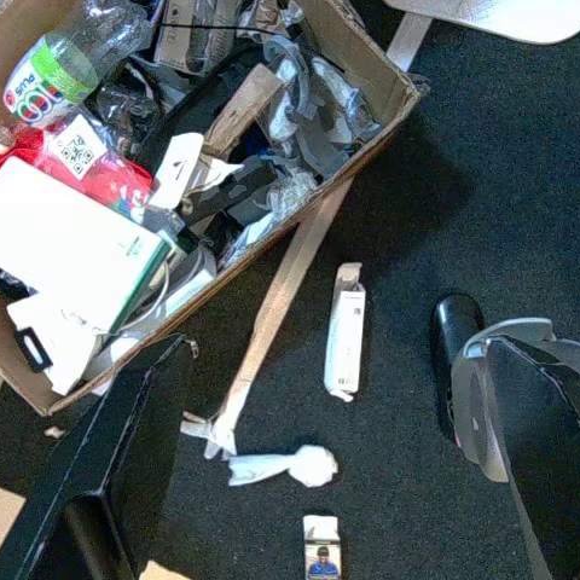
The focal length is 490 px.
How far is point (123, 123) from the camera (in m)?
0.515
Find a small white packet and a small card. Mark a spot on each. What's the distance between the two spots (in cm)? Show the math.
Small white packet: at (346, 332), depth ≈ 60.6 cm
Small card: at (322, 563), depth ≈ 63.0 cm
Offset across the image ≈ 30.9 cm
Depth offset = 63.0 - 60.6 = 2.4 cm
Distance = √(offset across the image² + depth offset²) = √(30.9² + 2.4²) = 31.0 cm
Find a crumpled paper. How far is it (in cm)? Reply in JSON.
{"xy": [280, 465], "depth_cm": 63.0}
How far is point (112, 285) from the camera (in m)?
0.492
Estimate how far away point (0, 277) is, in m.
0.547
